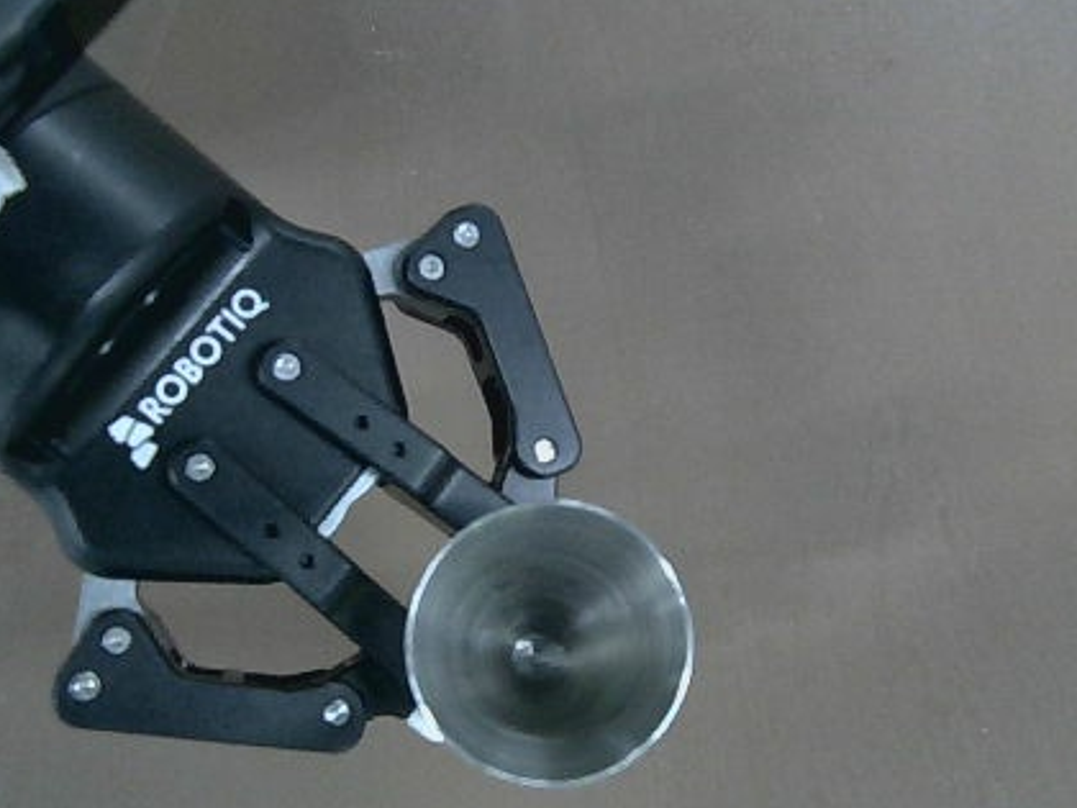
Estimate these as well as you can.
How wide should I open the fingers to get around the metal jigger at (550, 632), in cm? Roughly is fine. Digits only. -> 5
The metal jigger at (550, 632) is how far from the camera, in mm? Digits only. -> 228
